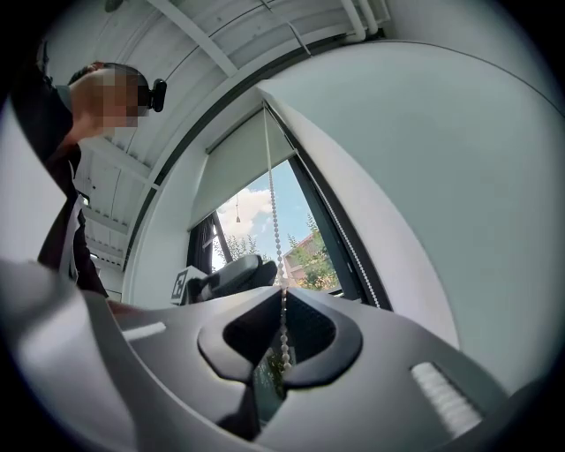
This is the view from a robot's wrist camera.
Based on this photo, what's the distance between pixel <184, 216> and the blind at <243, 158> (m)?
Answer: Approximately 0.49 m.
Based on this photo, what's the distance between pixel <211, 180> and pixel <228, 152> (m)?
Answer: Approximately 0.25 m.
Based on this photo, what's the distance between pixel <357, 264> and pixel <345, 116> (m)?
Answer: Approximately 0.26 m.
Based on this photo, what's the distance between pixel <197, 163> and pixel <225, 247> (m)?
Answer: Approximately 0.76 m.
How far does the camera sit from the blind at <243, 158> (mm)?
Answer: Approximately 701 mm.
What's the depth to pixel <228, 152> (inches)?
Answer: Approximately 34 in.
